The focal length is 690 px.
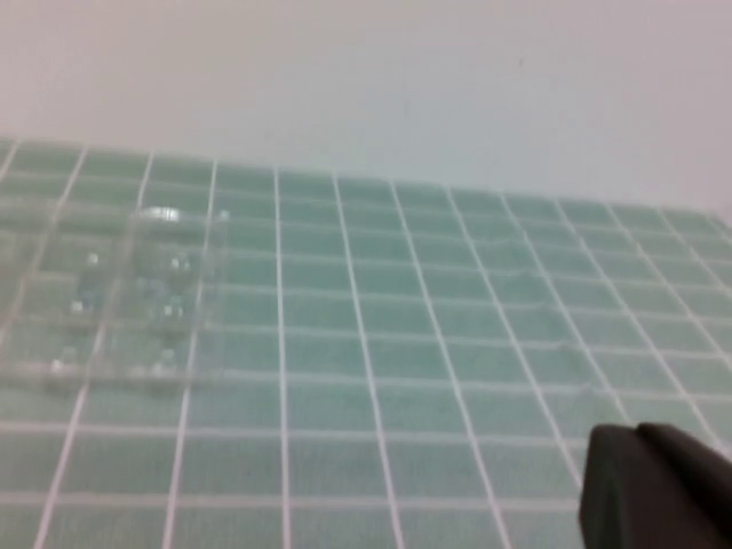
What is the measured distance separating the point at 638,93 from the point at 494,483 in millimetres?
355

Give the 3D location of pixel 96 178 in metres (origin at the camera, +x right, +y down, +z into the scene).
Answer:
(-0.186, -0.077, 0.486)

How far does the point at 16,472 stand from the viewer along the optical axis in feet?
0.956

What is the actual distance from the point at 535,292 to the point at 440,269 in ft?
0.216

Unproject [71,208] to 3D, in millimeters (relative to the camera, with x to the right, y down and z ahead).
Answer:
(-189, -52, 452)

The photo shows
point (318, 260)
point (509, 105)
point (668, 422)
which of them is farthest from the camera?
point (509, 105)

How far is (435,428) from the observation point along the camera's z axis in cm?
35.5

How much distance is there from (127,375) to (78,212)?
0.511 feet

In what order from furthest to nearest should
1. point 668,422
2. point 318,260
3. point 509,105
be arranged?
point 509,105 > point 318,260 > point 668,422

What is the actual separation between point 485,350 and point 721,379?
15.0 cm

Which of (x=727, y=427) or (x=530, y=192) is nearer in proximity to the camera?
(x=727, y=427)

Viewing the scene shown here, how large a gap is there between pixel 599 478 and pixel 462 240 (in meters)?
0.409

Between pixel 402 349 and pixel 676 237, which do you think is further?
pixel 676 237

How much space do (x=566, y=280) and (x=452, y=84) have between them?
0.556ft

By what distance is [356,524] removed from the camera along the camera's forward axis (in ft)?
0.985

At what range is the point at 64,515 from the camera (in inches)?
11.02

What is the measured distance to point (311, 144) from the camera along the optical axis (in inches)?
21.29

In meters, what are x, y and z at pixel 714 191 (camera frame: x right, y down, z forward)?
(0.304, -0.085, 0.609)

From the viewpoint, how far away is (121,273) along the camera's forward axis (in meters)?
0.408

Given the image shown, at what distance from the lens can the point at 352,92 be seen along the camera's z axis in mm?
518

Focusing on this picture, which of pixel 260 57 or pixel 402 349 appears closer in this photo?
pixel 402 349

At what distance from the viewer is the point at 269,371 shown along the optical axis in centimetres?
36.7

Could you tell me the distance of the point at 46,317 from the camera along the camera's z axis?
368 millimetres
